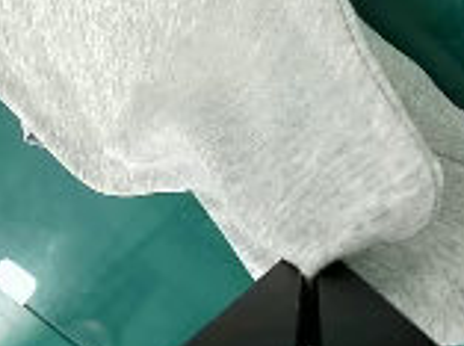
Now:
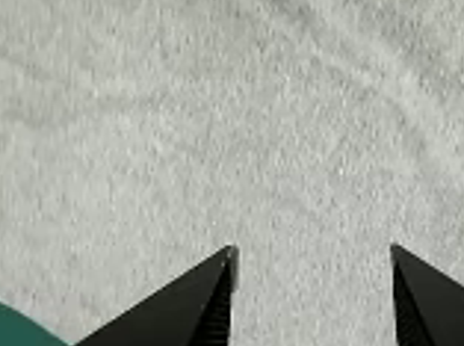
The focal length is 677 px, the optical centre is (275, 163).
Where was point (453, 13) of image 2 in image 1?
out of view
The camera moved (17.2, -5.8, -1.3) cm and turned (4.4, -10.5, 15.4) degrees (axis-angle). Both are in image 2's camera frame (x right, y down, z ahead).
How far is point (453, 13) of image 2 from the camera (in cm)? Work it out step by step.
In image 1: out of view, so can't triangulate
Depth by eye ≈ 29.7 cm
